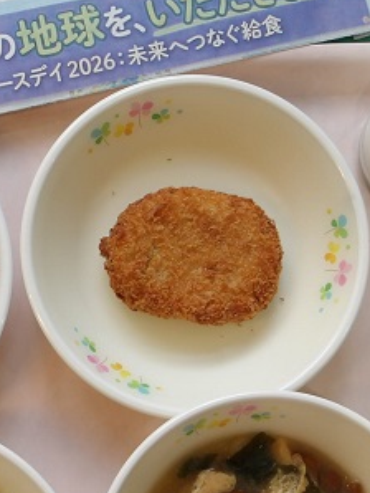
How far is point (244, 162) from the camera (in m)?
0.333
